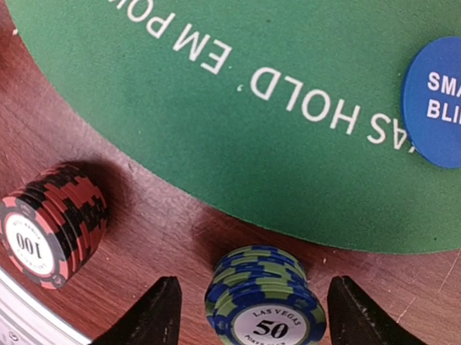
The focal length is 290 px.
**Question:** If the chip located at 53,219 were nudged slightly to the right from the camera's view, would the chip located at 53,219 and the blue disc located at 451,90 end up further apart or closer together?
**Answer:** closer together

**Question:** For a grab at the centre of this view, which way should the robot correct to get the blue disc, left or right?
**Answer:** right

**Question:** Relative to the chip located at 53,219, is steering to the right a move toward or away from it?
**Answer:** away from

